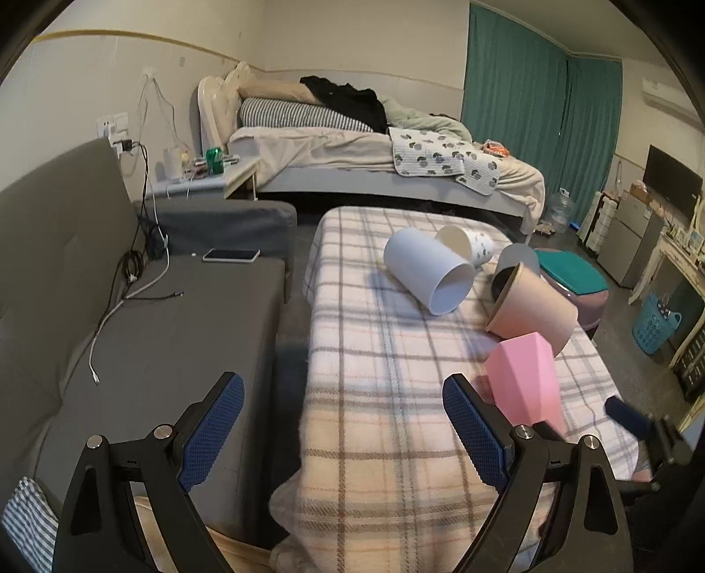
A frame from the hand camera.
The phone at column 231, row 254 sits 0.733 m from the camera.
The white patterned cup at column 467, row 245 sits 0.332 m from the camera.
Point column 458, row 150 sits 1.252 m from the camera.
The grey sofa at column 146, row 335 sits 0.486 m from the camera.
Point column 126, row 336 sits 0.474 m from the camera.
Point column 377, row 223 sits 0.491 m from the camera.
